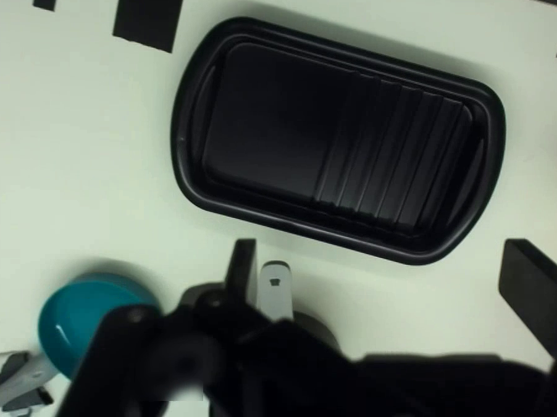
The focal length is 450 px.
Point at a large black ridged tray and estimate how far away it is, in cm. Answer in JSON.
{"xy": [336, 139], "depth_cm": 37.3}
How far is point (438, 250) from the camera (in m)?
0.36
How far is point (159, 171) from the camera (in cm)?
39.4
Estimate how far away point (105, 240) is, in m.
0.41
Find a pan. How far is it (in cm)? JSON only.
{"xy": [83, 321], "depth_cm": 43.7}
